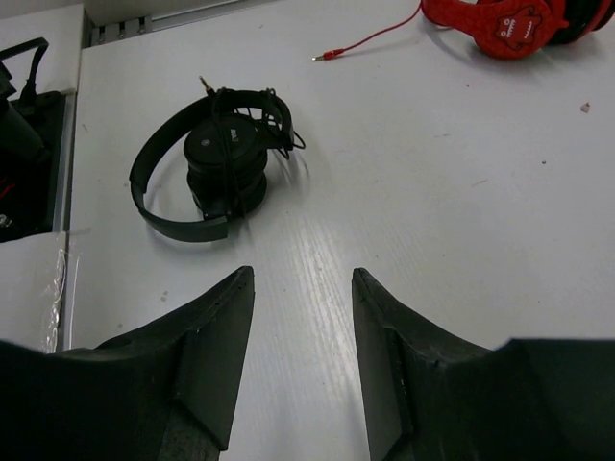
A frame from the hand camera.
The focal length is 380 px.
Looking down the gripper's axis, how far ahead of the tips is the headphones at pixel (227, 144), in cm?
16.2 cm

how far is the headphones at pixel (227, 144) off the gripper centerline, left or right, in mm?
66 mm to the left

